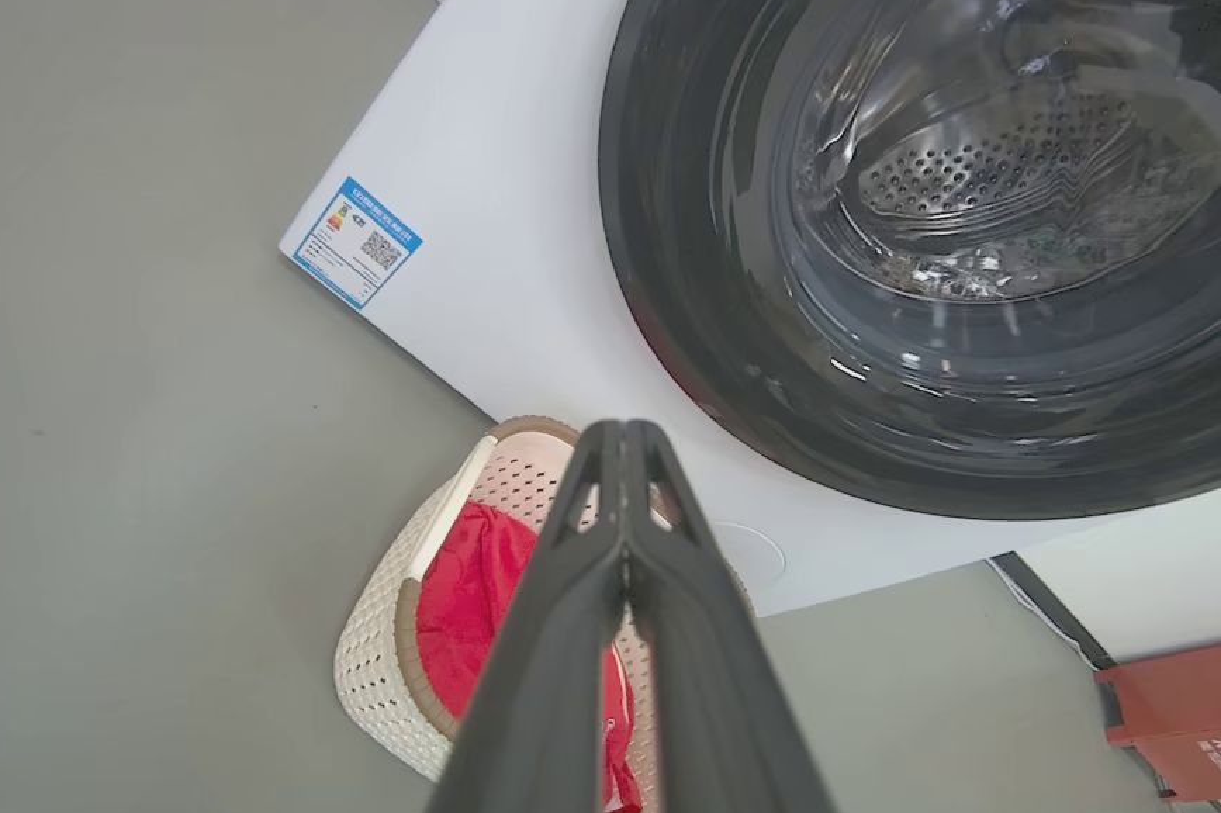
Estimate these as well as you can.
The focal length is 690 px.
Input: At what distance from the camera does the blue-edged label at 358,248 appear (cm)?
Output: ~55.0 centimetres
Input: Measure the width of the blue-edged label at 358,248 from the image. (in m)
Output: ~0.068 metres
